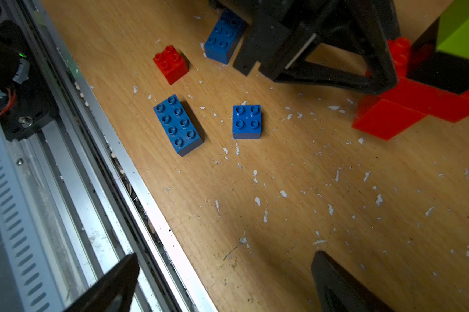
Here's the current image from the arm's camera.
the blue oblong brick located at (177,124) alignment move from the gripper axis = left: 5.2 centimeters, then up: 2.8 centimeters
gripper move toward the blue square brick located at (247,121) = right: 2.7 centimeters, then up: 3.4 centimeters, then forward: 13.4 centimeters
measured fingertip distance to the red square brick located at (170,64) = 21.9 centimeters
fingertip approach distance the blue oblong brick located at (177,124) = 14.0 centimeters
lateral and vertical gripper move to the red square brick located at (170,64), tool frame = left: 6.6 centimeters, then up: 8.6 centimeters
